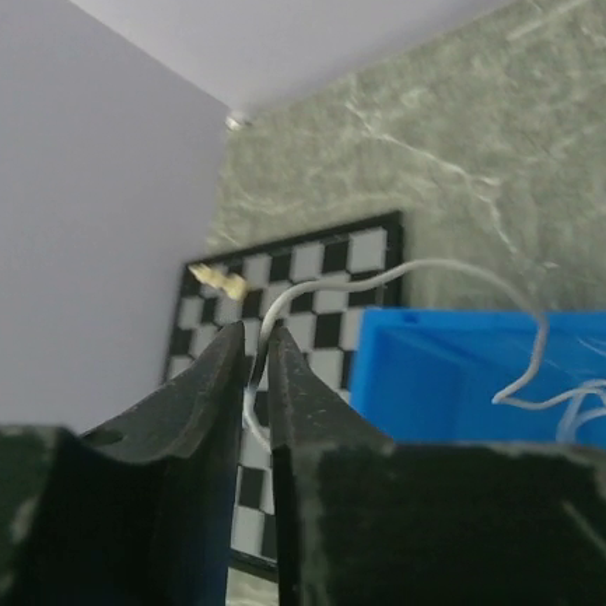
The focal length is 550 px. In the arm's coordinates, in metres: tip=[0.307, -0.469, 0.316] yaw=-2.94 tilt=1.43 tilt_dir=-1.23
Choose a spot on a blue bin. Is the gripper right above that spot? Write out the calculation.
Blue bin: at (428, 367)
Going straight down, the gripper lands at: (602, 468)
Offset right in the picture ≈ -0.081 m
Offset up in the picture ≈ 0.071 m
Picture right, in the arm's axes = (cos(yaw), sin(yaw)) = (cos(-2.94), sin(-2.94)) = (-0.980, -0.200)
Picture up, in the arm's axes = (-sin(yaw), cos(yaw)) = (0.200, -0.980)
Move = offset right × picture right + offset up × picture up = -0.081 × (-0.980, -0.200) + 0.071 × (0.200, -0.980) = (0.094, -0.053) m
Target = tip + move = (0.307, -0.469) + (0.094, -0.053) = (0.401, -0.522) m
Distance to move = √(0.094² + (-0.053)²) = 0.108 m
Lined up (within 0.02 m)? 0.108 ≥ 0.02, so no
